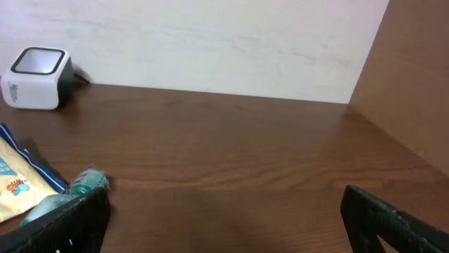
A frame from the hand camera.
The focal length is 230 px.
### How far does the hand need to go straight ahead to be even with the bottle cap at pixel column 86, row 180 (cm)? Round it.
approx. 13 cm

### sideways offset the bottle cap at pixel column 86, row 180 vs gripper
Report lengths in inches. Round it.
left 6 in

